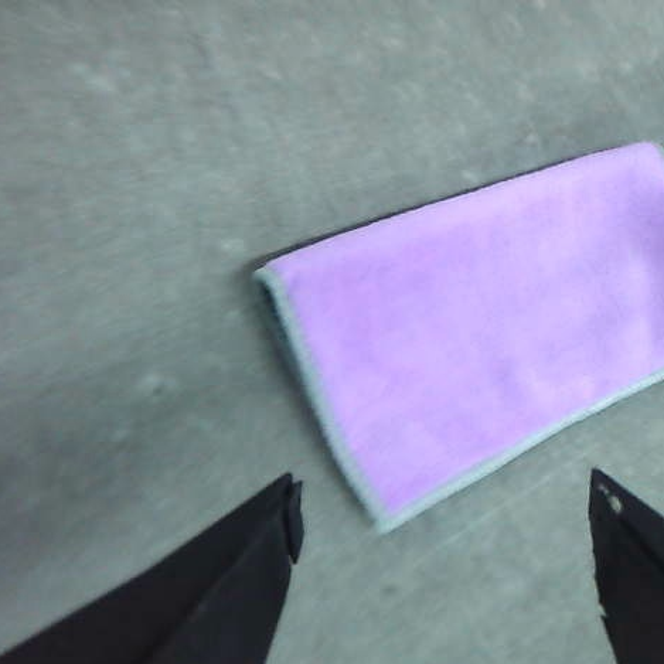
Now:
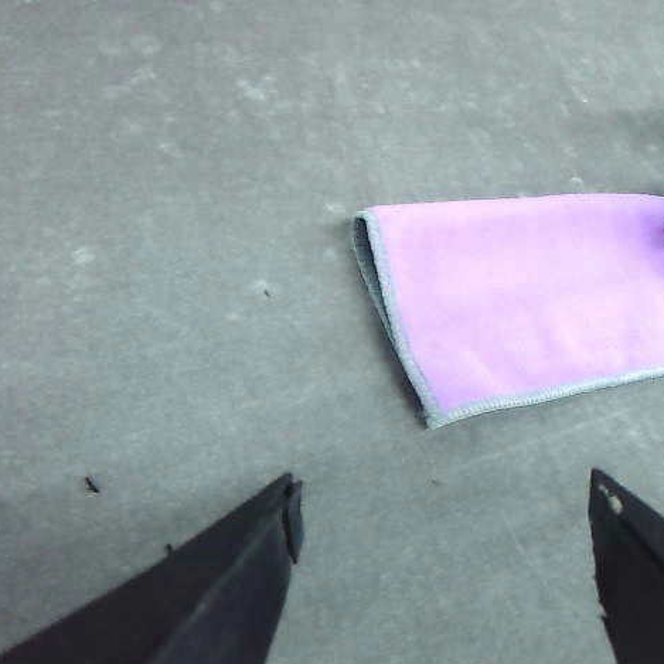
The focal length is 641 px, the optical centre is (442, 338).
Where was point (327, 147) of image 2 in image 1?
[212, 153]
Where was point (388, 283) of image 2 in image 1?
[309, 366]
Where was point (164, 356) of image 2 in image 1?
[41, 511]
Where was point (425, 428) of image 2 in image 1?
[372, 528]
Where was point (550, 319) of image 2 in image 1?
[508, 352]
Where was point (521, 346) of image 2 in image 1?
[476, 398]
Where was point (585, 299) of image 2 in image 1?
[548, 314]
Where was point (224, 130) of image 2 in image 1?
[67, 154]
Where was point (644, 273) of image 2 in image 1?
[617, 262]
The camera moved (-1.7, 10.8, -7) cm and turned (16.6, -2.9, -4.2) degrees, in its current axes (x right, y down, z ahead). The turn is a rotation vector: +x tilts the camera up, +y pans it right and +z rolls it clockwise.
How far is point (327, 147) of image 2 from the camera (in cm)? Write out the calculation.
In image 1: (212, 153)
Lens distortion: small
With the camera's turn undone = (212, 153) rotated by (-16.6, 2.9, 4.2) degrees = (264, 331)
Disparity in y = 331 − 147 = 184 px
Pixels from centre = 331 − 338 = -7 px
Depth = (focal length × move down − pixels from centre × move ahead) / disparity = (641 × 10.8 − (-7) × (-7)) / 184 = (6922.8 − 49) / 184 = 6873.8 / 184 = 37.4 cm
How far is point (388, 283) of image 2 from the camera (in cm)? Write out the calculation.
In image 1: (309, 366)
Lens distortion: small
With the camera's turn undone = (309, 366) rotated by (-16.6, 2.9, 4.2) degrees = (328, 549)
Disparity in y = 549 − 283 = 266 px
Pixels from centre = 549 − 338 = 211 px
Depth = (focal length × move down − pixels from centre × move ahead) / disparity = (641 × 10.8 − 211 × (-7)) / 266 = (6922.8 − (-1477)) / 266 = 8399.8 / 266 = 31.6 cm
